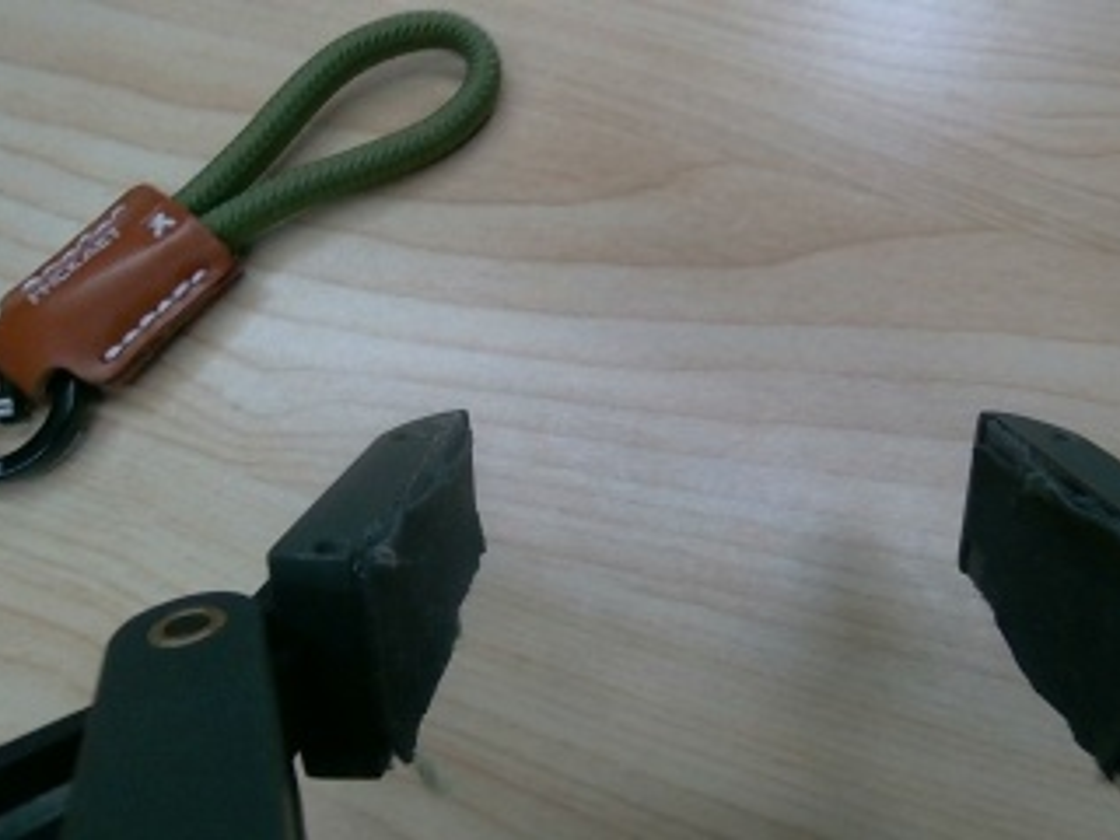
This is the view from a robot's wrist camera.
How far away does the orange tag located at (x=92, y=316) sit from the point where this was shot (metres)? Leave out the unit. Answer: 0.125
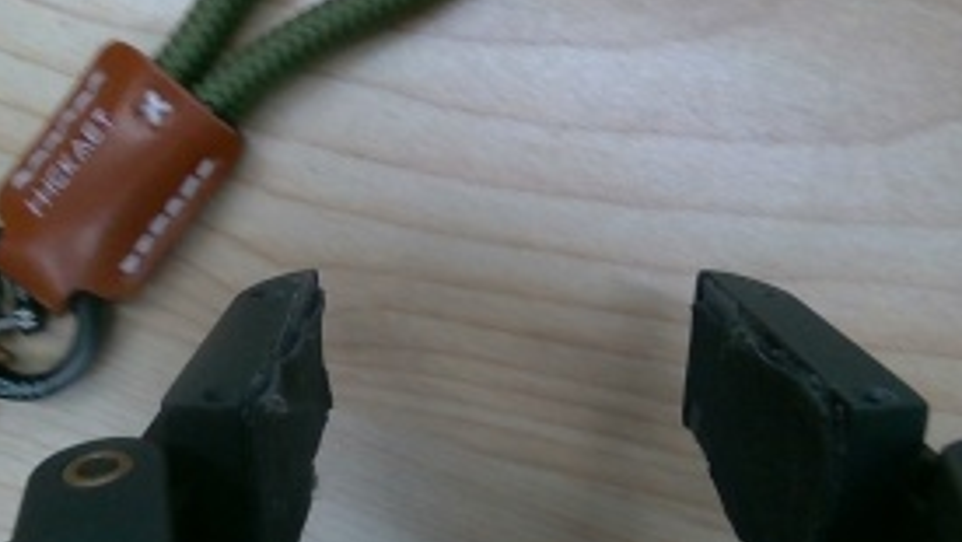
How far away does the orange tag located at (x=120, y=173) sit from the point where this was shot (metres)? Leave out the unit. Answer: 0.109
